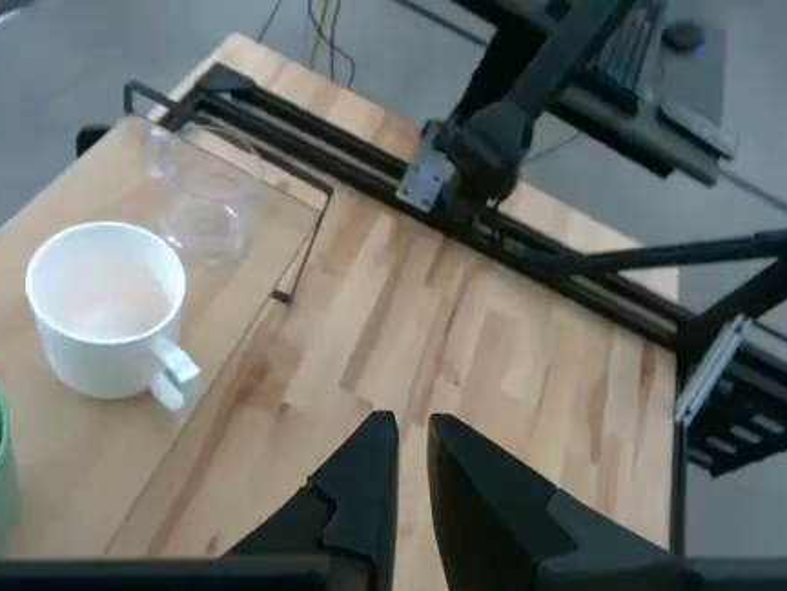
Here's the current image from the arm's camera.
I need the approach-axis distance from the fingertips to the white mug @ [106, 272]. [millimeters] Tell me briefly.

The approach-axis offset between the TCP and the white mug @ [106, 272] is 258 millimeters.

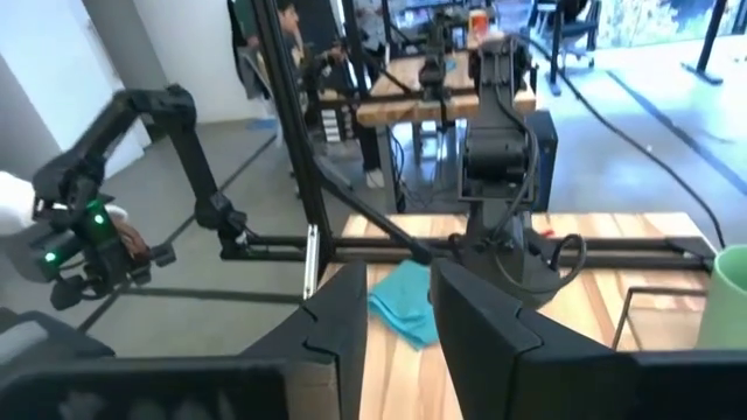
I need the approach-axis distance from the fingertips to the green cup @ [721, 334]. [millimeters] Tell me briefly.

The approach-axis offset between the TCP and the green cup @ [721, 334] is 203 millimeters.

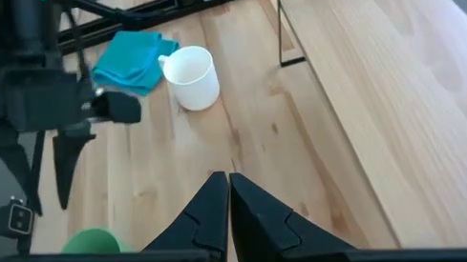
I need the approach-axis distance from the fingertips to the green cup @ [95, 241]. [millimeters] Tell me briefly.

The approach-axis offset between the TCP and the green cup @ [95, 241] is 213 millimeters.

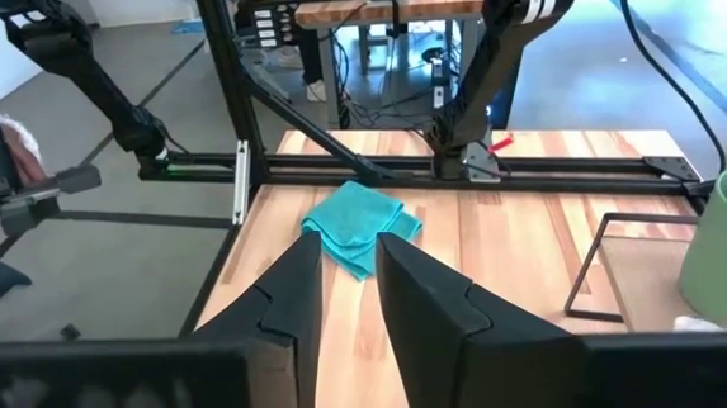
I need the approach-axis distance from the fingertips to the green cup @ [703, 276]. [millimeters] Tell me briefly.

The approach-axis offset between the TCP and the green cup @ [703, 276] is 204 millimeters.

